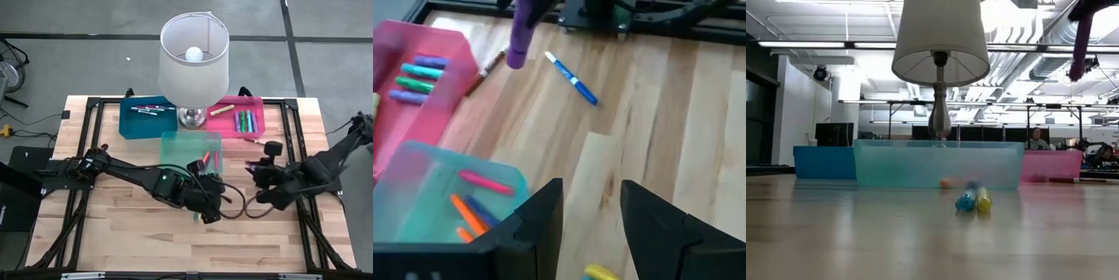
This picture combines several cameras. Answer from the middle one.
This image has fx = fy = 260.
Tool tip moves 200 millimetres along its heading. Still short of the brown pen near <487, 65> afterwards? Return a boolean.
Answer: true
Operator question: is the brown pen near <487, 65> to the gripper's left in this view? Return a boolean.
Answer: true
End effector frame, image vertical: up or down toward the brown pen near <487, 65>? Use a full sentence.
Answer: Aiming the end effector at the brown pen near <487, 65> requires, in the camera image, a move up.
